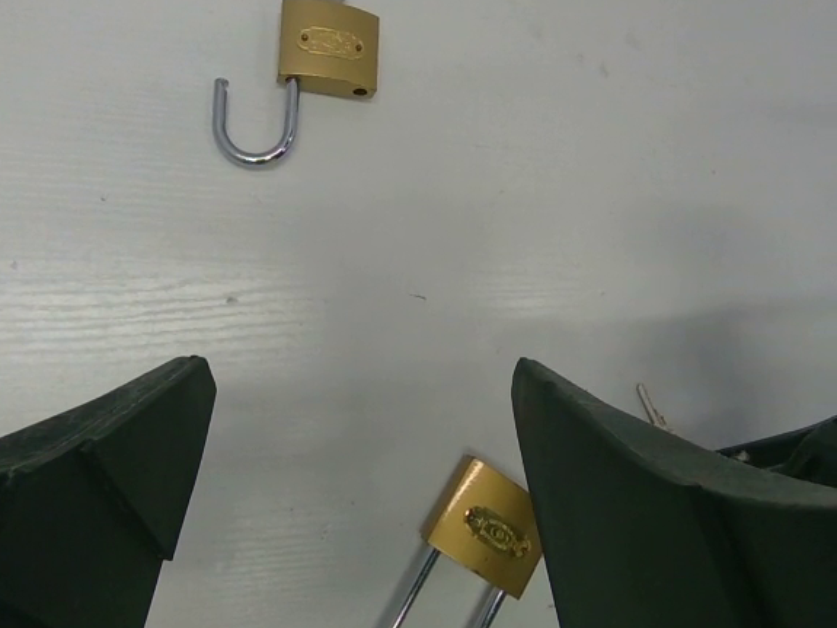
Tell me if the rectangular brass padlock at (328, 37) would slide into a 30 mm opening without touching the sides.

No.

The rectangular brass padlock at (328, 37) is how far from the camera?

268 mm.

